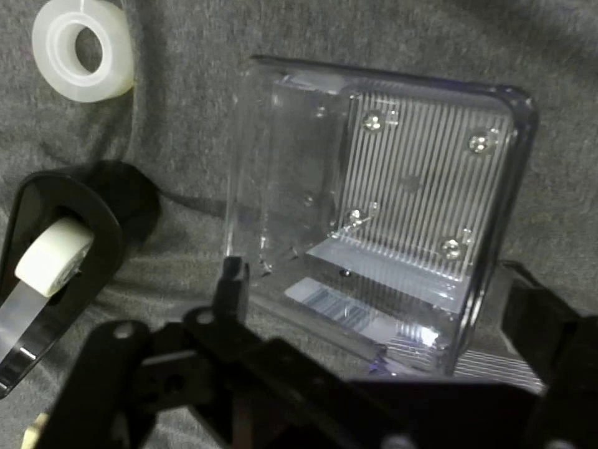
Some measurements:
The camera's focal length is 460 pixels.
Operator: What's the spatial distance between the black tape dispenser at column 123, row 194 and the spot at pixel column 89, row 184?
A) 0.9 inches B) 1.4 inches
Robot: A
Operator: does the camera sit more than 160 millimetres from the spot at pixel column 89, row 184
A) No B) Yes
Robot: B
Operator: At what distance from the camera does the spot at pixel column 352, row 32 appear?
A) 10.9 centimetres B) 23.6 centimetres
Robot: B
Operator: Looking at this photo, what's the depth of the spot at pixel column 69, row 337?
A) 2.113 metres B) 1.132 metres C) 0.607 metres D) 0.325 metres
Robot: D
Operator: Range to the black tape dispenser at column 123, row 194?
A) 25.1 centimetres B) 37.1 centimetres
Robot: A
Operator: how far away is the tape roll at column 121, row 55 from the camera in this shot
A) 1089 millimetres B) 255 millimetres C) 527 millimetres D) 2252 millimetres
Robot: B
